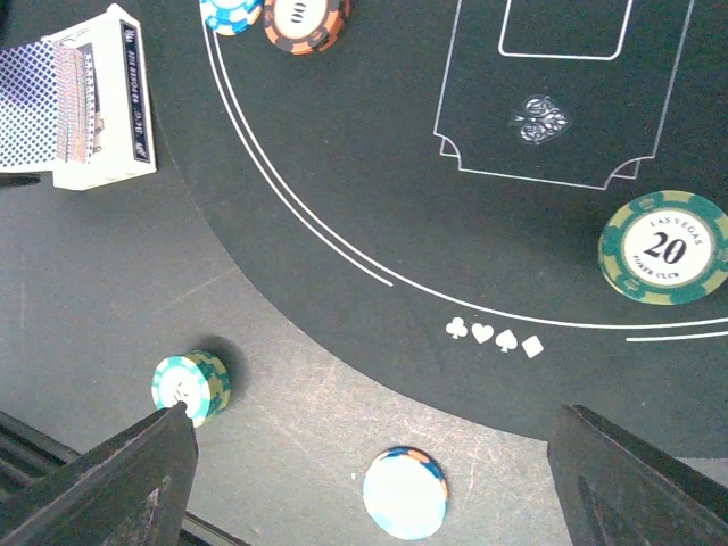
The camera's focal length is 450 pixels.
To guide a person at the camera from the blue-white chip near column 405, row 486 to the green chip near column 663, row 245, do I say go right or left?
Right
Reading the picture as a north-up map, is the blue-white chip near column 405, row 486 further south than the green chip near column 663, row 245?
Yes
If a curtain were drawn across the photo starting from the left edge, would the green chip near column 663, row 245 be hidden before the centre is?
No
